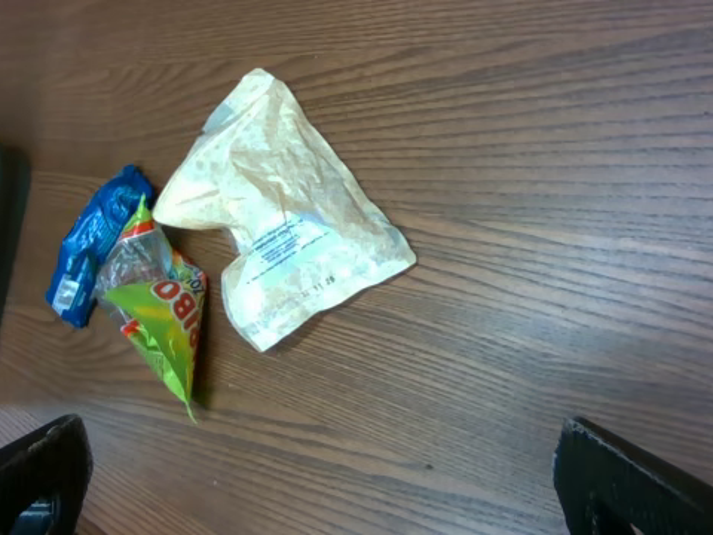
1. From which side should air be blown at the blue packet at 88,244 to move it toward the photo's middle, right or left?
left
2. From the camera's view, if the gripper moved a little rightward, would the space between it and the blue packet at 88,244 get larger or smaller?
larger
